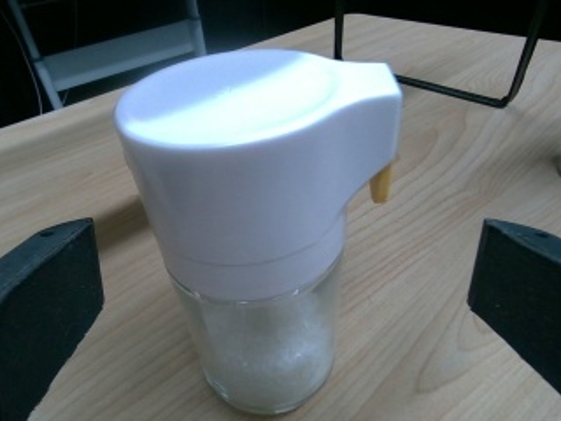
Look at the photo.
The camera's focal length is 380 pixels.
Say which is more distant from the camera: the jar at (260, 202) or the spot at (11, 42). The spot at (11, 42)
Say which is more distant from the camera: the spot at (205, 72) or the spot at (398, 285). The spot at (398, 285)
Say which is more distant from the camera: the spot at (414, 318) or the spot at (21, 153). The spot at (21, 153)
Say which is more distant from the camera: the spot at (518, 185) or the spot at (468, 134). The spot at (468, 134)
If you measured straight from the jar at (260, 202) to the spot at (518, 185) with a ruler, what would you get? About 249 mm
